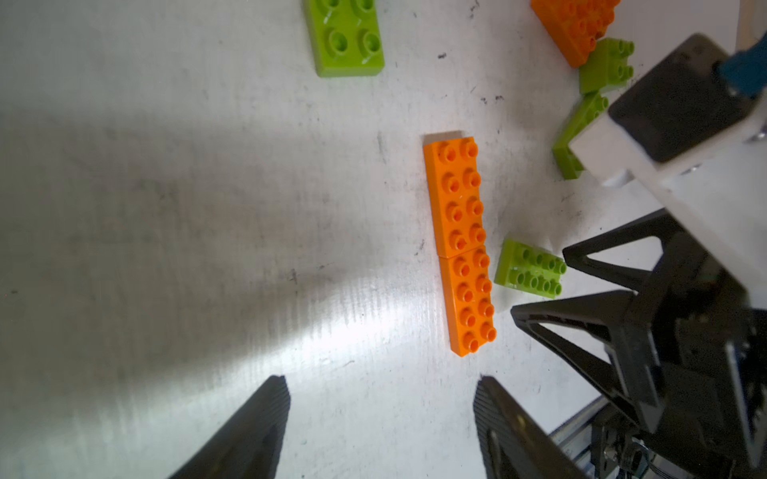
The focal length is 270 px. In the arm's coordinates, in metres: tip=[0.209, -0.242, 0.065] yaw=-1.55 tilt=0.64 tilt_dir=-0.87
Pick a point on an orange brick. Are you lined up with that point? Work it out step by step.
Orange brick: pixel (467, 285)
Spot straight below the gripper: (332, 334)
Gap right in the image ≈ 0.084 m
Gap up in the image ≈ 0.016 m
Image right, in the arm's axes = (cos(yaw), sin(yaw)) = (cos(-1.55), sin(-1.55)) = (0.021, -1.000)
Image up, in the arm's axes = (-sin(yaw), cos(yaw)) = (1.000, 0.021)
Move = gap right × image right + gap up × image up = 0.084 × (0.021, -1.000) + 0.016 × (1.000, 0.021) = (0.018, -0.084) m
New position = tip + move = (0.209, -0.242) + (0.018, -0.084) = (0.227, -0.326) m
Length of the move = √(0.018² + (-0.084)²) = 0.086 m
Lined up (within 0.02 m)? 0.086 ≥ 0.02, so no
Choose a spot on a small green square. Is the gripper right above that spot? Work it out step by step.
Small green square: pixel (531, 270)
Spot straight below the gripper: (332, 334)
Gap right in the image ≈ 0.145 m
Gap up in the image ≈ 0.020 m
Image right, in the arm's axes = (cos(yaw), sin(yaw)) = (cos(-1.55), sin(-1.55)) = (0.021, -1.000)
Image up, in the arm's axes = (-sin(yaw), cos(yaw)) = (1.000, 0.021)
Move = gap right × image right + gap up × image up = 0.145 × (0.021, -1.000) + 0.020 × (1.000, 0.021) = (0.023, -0.145) m
New position = tip + move = (0.209, -0.242) + (0.023, -0.145) = (0.232, -0.387) m
Length of the move = √(0.023² + (-0.145)²) = 0.147 m
Lined up (within 0.02 m)? 0.147 ≥ 0.02, so no
